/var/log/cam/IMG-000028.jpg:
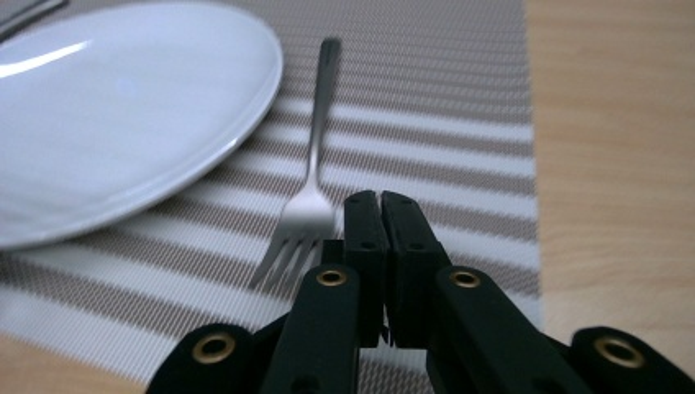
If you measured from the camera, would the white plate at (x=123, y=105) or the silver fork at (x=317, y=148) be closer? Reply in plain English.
Should be the silver fork.
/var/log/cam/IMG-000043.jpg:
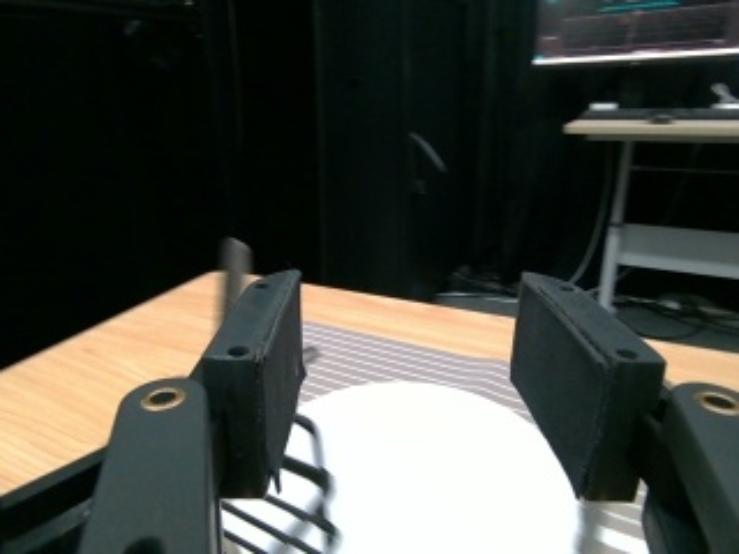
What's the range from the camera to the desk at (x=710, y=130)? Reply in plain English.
Somewhere near 117.2 centimetres.
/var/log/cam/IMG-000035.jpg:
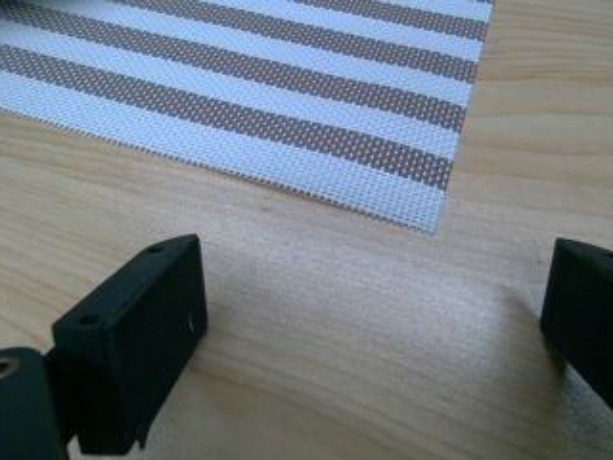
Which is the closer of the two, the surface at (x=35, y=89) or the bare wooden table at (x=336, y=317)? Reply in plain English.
The bare wooden table at (x=336, y=317), I think.
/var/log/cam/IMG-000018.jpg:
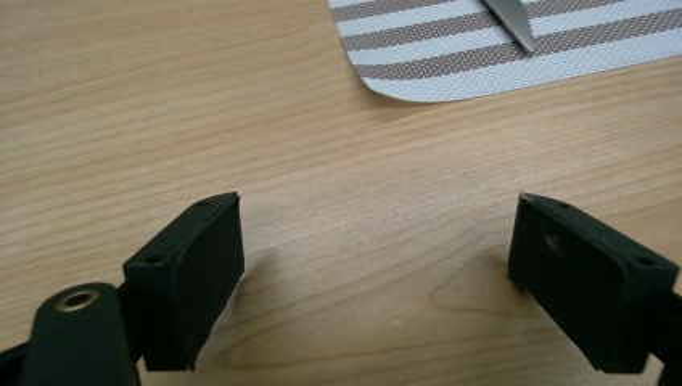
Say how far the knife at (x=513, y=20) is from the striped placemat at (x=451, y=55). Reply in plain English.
My estimate is 3.4 centimetres.
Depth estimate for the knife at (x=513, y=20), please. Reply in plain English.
Somewhere near 15.1 centimetres.
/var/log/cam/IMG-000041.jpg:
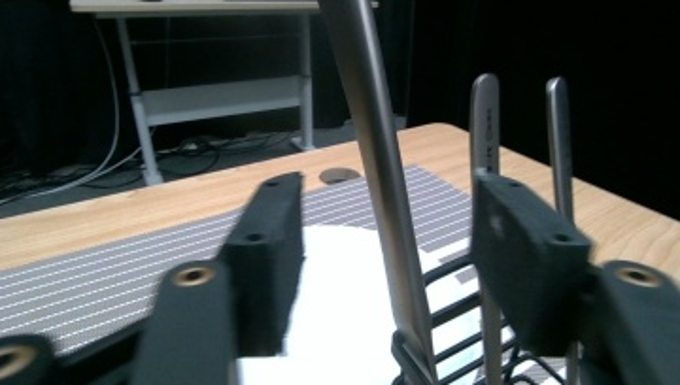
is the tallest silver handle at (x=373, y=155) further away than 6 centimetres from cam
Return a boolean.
true
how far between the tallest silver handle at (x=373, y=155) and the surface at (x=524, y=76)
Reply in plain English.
Somewhere around 143.1 centimetres.
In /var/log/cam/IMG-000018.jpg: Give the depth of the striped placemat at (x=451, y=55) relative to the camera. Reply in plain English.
Depth: 14.6 centimetres.
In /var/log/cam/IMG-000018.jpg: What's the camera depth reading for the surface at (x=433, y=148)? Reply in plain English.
Estimated at 12.4 centimetres.
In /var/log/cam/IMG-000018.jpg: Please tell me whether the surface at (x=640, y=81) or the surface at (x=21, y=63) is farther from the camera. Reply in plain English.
My answer is the surface at (x=21, y=63).
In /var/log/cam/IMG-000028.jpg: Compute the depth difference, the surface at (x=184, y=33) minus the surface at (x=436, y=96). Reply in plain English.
By about 4.7 centimetres.
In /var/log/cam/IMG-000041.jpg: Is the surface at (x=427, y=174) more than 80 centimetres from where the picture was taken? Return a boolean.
false
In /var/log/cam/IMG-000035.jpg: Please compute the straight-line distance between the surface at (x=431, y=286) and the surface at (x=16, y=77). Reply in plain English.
I get 15.3 centimetres.
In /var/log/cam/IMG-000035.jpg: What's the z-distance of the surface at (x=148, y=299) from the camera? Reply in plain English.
Somewhere near 6.7 centimetres.
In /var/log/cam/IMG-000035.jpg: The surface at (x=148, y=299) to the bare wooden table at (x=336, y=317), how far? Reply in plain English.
Looks like 4.8 centimetres.
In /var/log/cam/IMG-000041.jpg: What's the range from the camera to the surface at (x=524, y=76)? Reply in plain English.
Its depth is about 134.2 centimetres.
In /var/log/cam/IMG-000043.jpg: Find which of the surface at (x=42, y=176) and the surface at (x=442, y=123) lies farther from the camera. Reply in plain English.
The surface at (x=442, y=123).
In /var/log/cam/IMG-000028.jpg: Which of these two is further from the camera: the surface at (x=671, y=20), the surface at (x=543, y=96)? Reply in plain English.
The surface at (x=671, y=20) is deeper.
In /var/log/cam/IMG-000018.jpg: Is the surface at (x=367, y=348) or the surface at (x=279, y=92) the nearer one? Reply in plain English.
Closer: the surface at (x=367, y=348)
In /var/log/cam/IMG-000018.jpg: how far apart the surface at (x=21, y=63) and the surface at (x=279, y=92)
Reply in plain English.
About 12.2 centimetres apart.
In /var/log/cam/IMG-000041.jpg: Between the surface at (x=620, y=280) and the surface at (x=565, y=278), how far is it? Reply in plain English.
0.8 centimetres or so.
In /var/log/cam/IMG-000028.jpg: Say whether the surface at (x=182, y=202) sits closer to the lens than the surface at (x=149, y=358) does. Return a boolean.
false
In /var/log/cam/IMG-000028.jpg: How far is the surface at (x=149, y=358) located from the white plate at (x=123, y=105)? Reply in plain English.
Around 15.1 centimetres.
